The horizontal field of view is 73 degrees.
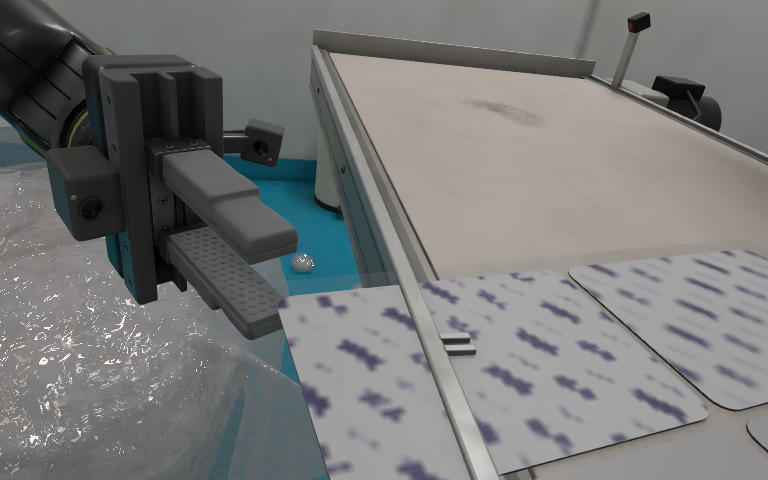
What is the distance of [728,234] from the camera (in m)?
0.29

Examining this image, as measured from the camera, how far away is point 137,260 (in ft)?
0.81

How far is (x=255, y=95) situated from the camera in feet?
6.63

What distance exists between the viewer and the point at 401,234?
0.797 ft

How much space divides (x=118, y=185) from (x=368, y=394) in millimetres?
154

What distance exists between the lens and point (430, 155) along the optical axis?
1.117 ft

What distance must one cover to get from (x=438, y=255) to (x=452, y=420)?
0.310 feet

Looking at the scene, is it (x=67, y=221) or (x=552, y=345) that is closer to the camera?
(x=552, y=345)

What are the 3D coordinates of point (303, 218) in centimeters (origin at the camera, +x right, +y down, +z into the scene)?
(-30.0, -8.0, 195.1)

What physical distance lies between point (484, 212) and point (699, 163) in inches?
9.42

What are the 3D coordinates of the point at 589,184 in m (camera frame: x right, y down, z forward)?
(0.131, -0.035, 0.334)

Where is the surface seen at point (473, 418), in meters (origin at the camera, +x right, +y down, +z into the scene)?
(0.025, 0.050, 0.147)

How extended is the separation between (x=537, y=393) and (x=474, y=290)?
0.178 feet

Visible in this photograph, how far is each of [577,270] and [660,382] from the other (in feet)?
0.22

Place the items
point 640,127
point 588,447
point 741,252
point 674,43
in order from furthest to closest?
1. point 674,43
2. point 640,127
3. point 741,252
4. point 588,447

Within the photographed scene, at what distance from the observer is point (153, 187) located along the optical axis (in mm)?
237

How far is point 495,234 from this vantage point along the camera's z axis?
0.26 meters

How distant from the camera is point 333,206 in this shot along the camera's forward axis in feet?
6.60

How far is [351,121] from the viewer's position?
15.06 inches

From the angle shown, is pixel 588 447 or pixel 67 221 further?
pixel 67 221

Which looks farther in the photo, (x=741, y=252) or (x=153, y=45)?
(x=153, y=45)

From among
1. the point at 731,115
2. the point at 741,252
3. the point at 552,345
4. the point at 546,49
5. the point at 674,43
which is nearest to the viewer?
the point at 552,345

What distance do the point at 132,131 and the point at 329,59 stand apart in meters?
0.38
